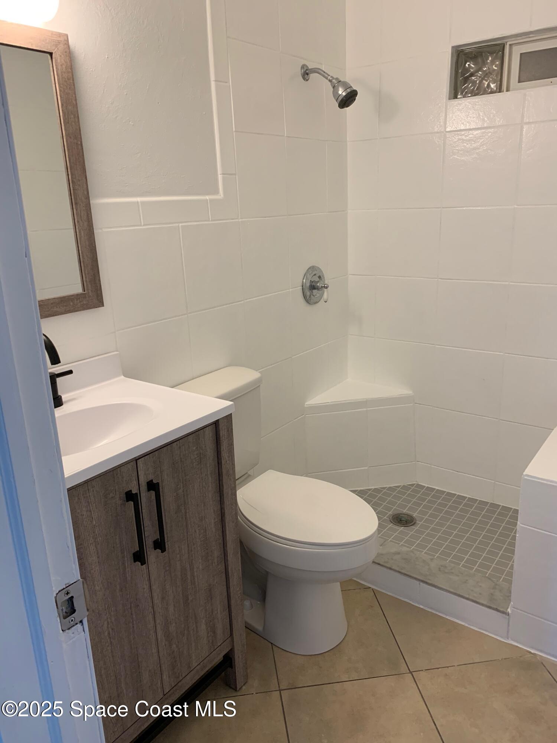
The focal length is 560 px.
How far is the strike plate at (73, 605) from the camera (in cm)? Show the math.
Endpoints: (80, 578), (63, 631)
True span ≈ 7.0 cm
Span in the image = √((80 − 63)² + (631 − 578)²) = 56 px
Depth = focal length × true span / span in the image = 560 × 7.0 / 56 = 70.0 cm
